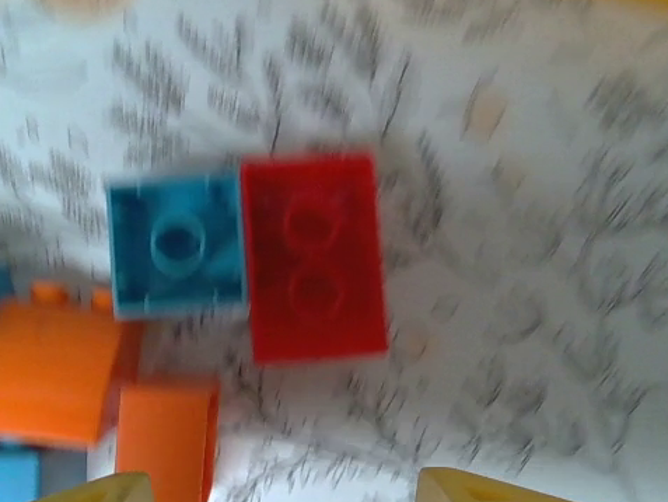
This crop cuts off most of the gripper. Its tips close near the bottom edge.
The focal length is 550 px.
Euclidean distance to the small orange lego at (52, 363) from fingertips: 6.0 centimeters
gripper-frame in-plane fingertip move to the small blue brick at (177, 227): 2.5 centimeters left, 2.9 centimeters up
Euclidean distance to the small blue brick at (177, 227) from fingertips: 6.7 centimeters
